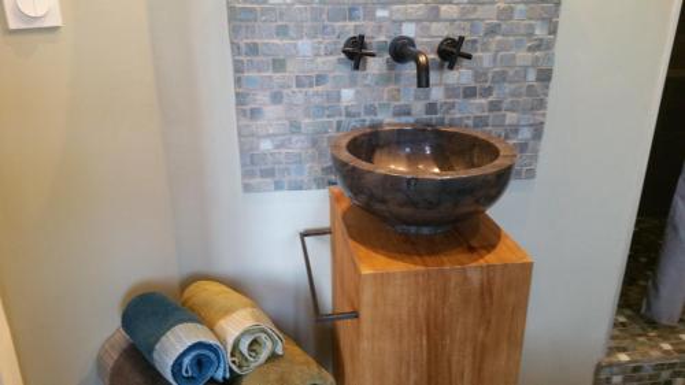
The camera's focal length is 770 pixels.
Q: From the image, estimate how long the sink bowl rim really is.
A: Around 1.3 ft.
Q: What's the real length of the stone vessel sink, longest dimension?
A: Around 1.2 ft.
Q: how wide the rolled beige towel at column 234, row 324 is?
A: Around 0.4 ft.
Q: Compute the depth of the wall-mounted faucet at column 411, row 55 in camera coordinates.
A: Around 5.9 ft.
